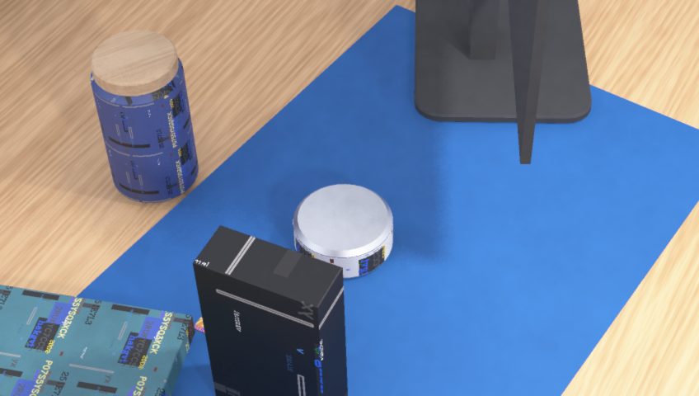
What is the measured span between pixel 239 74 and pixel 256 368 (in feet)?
1.357

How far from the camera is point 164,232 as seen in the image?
108.2cm

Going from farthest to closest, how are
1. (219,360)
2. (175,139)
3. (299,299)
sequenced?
(175,139)
(219,360)
(299,299)

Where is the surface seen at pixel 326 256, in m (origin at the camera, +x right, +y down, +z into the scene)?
(-0.019, 0.048, 1.018)

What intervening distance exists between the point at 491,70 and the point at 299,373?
0.449m

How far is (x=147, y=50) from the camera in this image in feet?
3.385

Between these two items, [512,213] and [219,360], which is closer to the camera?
[219,360]

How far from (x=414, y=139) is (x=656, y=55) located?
0.901 ft

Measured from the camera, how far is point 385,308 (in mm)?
1017

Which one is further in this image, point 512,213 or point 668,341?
point 512,213

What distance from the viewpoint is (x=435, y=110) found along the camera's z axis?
3.834 ft

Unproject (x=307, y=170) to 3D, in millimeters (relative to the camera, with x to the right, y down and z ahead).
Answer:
(-38, -25, 1131)

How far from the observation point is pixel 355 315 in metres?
1.013

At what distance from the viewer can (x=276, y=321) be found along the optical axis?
2.775 ft

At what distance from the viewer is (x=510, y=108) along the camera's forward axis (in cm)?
116.9

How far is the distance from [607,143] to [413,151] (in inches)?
7.13

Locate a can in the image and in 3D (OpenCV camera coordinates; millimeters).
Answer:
[344,228], at (-4, 25, 1033)

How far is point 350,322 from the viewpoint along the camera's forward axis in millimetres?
1007
